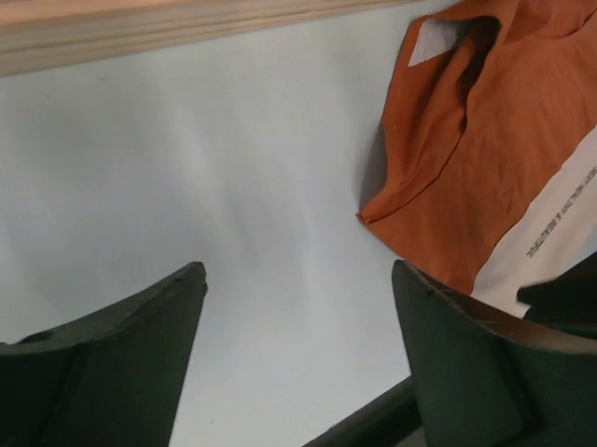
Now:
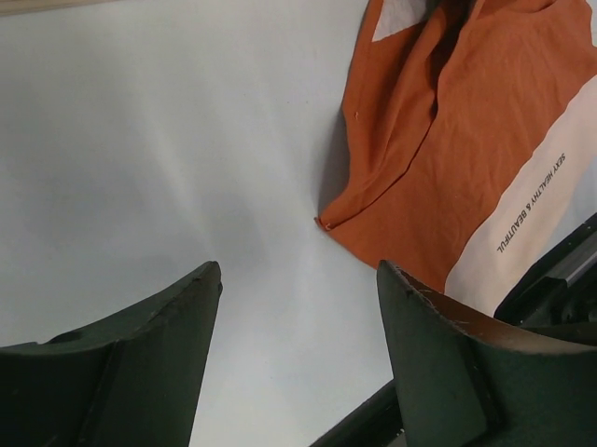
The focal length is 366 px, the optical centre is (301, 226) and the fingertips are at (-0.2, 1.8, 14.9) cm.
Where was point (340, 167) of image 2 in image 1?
[379, 171]
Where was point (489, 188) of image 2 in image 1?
[517, 196]
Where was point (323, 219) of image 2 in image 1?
[364, 215]
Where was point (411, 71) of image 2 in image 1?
[443, 90]
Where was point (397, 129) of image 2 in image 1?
[429, 140]
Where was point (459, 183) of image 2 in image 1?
[488, 190]
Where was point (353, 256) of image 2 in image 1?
[389, 250]
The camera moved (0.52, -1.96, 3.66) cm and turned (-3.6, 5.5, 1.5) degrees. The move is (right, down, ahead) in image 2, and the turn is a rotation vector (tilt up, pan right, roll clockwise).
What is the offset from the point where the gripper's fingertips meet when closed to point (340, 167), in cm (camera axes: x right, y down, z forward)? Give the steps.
Match in image 1: (379, 171)
Lens distortion: small
With the camera's turn undone = (379, 171) rotated by (3.6, -5.5, -1.5) degrees = (342, 147)
Disparity in y = 147 − 167 = -20 px
Pixels from centre = 147 − 226 = -79 px
Depth = (focal length × move down − pixels from centre × move ahead) / disparity = (366 × (-1.96) − (-79) × 3.66) / (-20) = (-717.36 − (-289.14)) / (-20) = -428.22 / (-20) = 21.4 cm
Right of the camera = (x − centre x) × depth / focal length = (340 − 301) × 21.4 / 366 = 2.3 cm
Down from the camera = (y − centre y) × depth / focal length = (167 − 226) × 21.4 / 366 = -3.4 cm
From the fingertips = (right, down, depth) − fingertips = (2.3, -3.4, 21.4) − (-0.2, 1.8, 14.9) = (2.5, -5.2, 6.5) cm
If I closed now, would that point be between the fingertips? no
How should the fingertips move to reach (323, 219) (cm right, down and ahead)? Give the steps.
Match in image 1: (364, 215)
Lens distortion: small
With the camera's turn undone = (364, 215) rotated by (3.6, -5.5, -1.5) degrees = (328, 191)
Disparity in y = 191 − 219 = -28 px
Pixels from centre = 191 − 226 = -35 px
Depth = (focal length × move down − pixels from centre × move ahead) / disparity = (366 × (-1.96) − (-35) × 3.66) / (-28) = (-717.36 − (-128.1)) / (-28) = -589.26 / (-28) = 21.0 cm
Right of the camera = (x − centre x) × depth / focal length = (323 − 301) × 21.0 / 366 = 1.3 cm
Down from the camera = (y − centre y) × depth / focal length = (219 − 226) × 21.0 / 366 = -0.4 cm
From the fingertips = (right, down, depth) − fingertips = (1.3, -0.4, 21.0) − (-0.2, 1.8, 14.9) = (1.5, -2.2, 6.1) cm
If I closed now, would that point be between the fingertips? no
